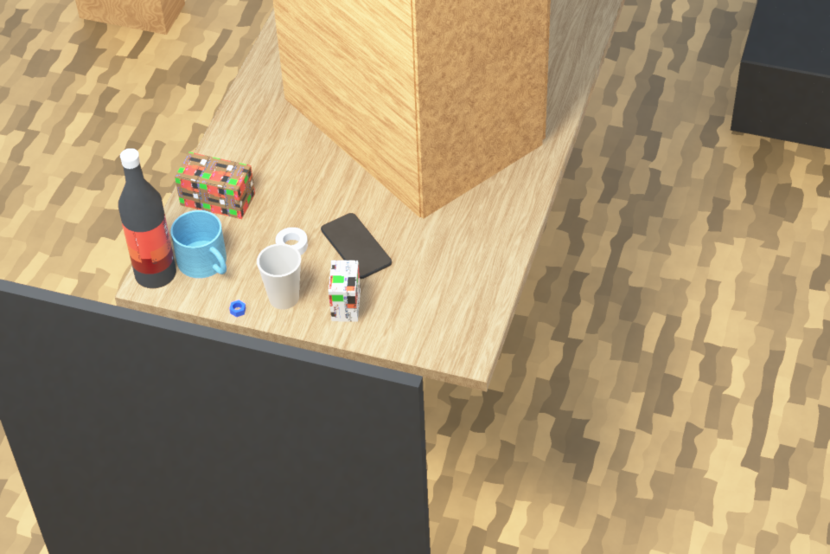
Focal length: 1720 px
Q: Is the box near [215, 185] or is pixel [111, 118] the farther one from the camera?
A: Pixel [111, 118].
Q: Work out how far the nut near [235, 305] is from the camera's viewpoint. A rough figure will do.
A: Approx. 10 feet.
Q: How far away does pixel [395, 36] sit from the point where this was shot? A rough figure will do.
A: Approx. 9 feet.
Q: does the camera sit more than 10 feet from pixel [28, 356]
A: No.
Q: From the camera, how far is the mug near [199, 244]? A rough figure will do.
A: Approx. 10 feet.
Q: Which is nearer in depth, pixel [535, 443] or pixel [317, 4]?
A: Pixel [317, 4].
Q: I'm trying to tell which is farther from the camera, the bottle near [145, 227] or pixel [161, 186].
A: Pixel [161, 186].
